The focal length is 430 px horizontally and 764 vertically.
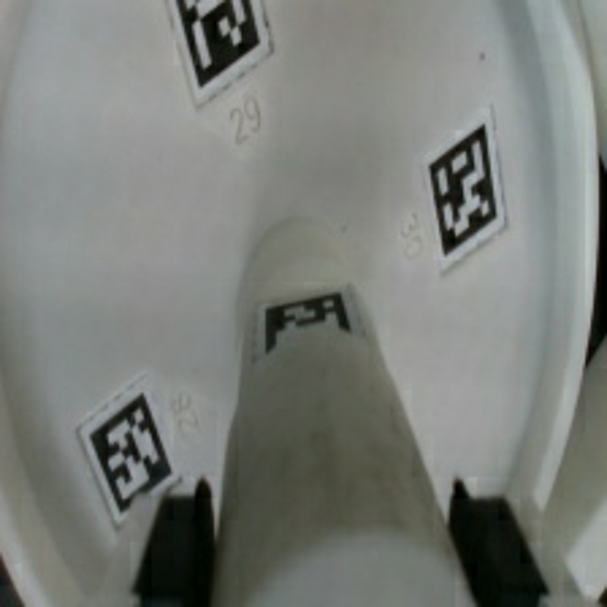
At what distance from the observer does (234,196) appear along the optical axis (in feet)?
0.45

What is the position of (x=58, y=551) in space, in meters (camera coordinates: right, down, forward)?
(-0.085, 0.048, 0.146)

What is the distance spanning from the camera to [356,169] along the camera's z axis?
0.14 meters

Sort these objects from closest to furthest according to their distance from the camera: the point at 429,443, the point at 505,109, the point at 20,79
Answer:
the point at 20,79 → the point at 505,109 → the point at 429,443

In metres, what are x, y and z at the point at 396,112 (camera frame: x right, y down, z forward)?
(0.029, -0.034, 0.140)

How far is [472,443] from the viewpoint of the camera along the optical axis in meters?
0.17

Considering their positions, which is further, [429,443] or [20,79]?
[429,443]

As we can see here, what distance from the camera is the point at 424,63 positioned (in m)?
0.14

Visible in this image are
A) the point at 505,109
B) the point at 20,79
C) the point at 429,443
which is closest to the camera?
the point at 20,79

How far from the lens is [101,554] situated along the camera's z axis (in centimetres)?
15.4

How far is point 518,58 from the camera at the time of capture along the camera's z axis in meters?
0.14

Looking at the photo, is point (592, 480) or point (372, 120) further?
point (592, 480)

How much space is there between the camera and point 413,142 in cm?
14.3

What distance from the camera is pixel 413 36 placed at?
0.14 metres

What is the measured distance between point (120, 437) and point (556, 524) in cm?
16.4

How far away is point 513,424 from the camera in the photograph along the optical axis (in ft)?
0.56

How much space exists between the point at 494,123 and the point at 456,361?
50 mm

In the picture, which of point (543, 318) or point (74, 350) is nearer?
point (74, 350)

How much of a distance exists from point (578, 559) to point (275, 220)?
0.447 ft

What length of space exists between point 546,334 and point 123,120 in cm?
15.2

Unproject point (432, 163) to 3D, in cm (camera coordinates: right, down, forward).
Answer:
(4.2, -2.6, 14.5)

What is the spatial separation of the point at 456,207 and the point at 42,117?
132mm
